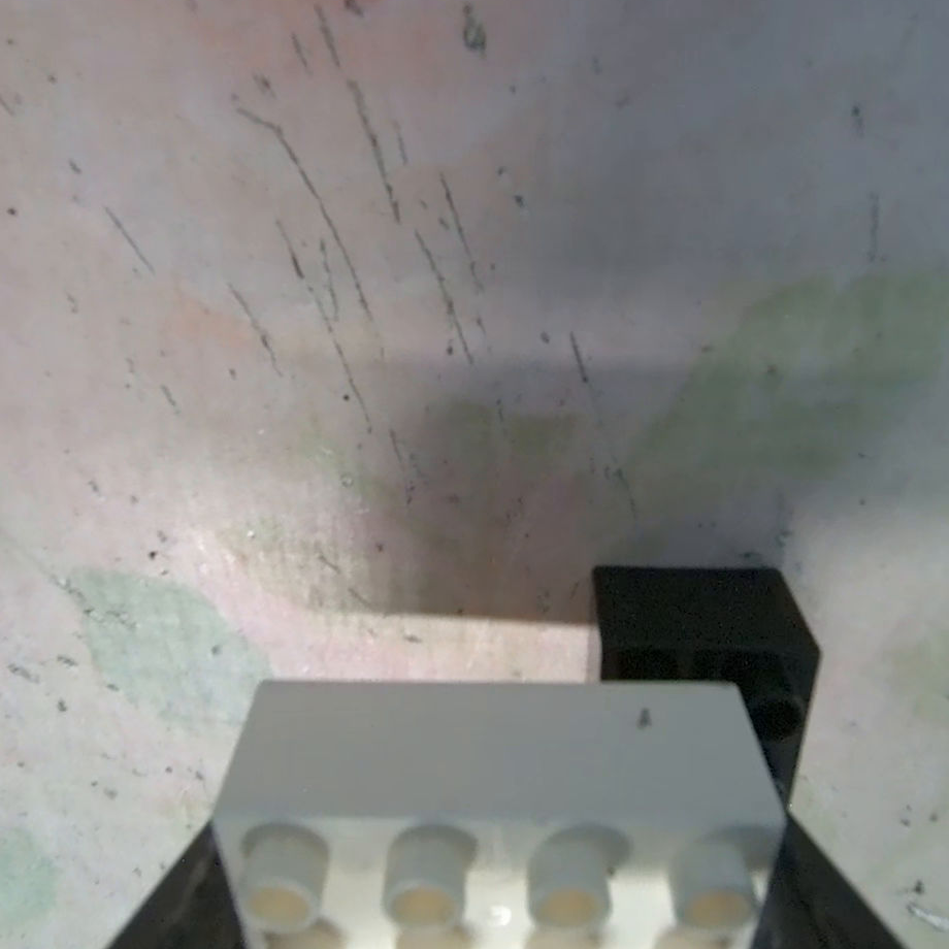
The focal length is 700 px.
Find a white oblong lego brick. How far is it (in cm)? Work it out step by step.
Position in the image: (281, 884)
Edge pixels: (275, 934), (290, 825)
Apparent size = √((290 - 275)² + (934 - 825)²) = 110 px
Physical size ≈ 1.1 cm
Depth = focal length · physical size / apparent size = 700 · 1.1 / 110 = 7.0 cm
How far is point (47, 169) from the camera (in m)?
0.100
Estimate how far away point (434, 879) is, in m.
0.073
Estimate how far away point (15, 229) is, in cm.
10.3
